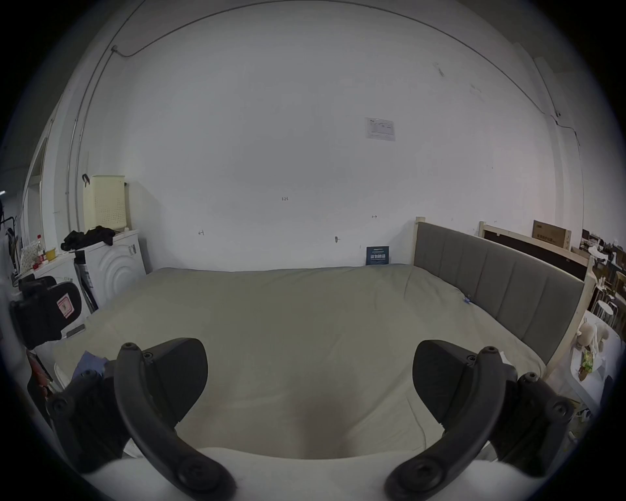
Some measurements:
The point at x=336, y=133 closer than 20 in to the lens?
[a] Yes
[b] No
-> [b] No
The point at x=275, y=265 closer than 100 in to the lens?
[a] Yes
[b] No
-> [a] Yes
The point at x=330, y=154 closer than 70 in to the lens?
[a] Yes
[b] No
-> [a] Yes
The point at x=156, y=220 closer than 90 in to the lens?
[a] No
[b] Yes
-> [b] Yes
The point at x=196, y=139 closer than 90 in to the lens?
[a] No
[b] Yes
-> [b] Yes
The point at x=275, y=116 closer than 30 in to the lens?
[a] Yes
[b] No
-> [b] No
